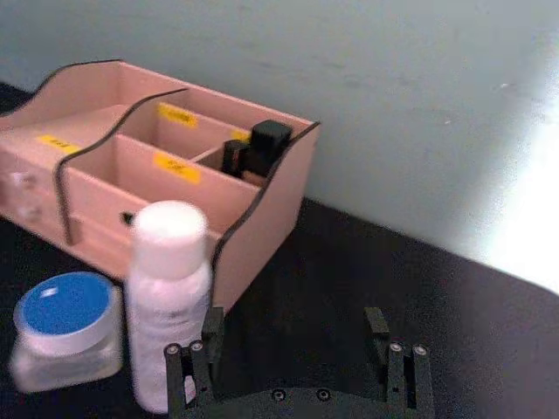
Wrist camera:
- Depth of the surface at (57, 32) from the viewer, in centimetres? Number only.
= 57.1
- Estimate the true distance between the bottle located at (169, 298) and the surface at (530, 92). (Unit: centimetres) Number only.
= 40.5
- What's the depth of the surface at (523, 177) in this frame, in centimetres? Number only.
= 39.4
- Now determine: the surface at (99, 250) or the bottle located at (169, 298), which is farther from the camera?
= surface at (99, 250)
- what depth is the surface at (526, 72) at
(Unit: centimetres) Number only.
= 35.0
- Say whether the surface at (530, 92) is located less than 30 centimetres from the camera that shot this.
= No
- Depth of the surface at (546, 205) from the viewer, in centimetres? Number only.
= 39.8
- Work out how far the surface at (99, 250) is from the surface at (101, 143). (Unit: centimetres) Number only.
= 10.2
